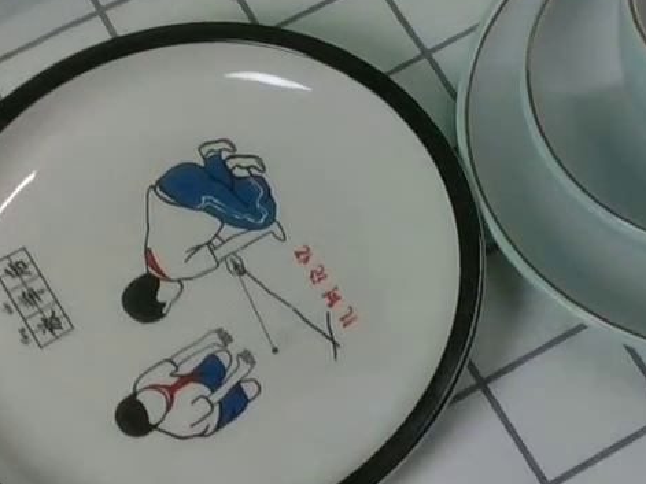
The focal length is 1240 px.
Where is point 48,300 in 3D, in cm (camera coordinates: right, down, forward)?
(-9.1, 2.0, 42.1)

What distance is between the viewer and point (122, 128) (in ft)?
1.454

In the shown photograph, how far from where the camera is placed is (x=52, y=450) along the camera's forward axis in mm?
397

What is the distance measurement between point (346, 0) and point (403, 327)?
0.452 ft

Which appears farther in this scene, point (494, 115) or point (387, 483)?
point (494, 115)

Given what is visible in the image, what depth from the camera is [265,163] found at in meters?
0.433

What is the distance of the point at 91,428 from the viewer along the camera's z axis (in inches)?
15.78

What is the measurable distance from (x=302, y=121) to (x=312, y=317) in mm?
72

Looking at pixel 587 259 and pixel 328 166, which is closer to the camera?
pixel 587 259

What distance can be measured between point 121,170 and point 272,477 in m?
0.124

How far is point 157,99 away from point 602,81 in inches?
6.12

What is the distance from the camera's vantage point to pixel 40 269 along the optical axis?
426 millimetres

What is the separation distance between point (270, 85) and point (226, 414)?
118 mm

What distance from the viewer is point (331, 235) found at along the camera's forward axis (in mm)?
419

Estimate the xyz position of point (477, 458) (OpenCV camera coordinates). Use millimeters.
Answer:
(49, 69, 388)

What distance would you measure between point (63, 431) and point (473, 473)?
13.1 centimetres

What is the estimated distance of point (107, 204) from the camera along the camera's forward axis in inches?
17.06

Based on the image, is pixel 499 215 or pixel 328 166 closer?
pixel 499 215

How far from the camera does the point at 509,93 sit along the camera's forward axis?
1.372 ft

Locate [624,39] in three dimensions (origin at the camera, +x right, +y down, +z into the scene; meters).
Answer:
(0.087, -0.058, 0.352)

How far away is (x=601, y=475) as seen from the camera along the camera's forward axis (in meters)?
0.382
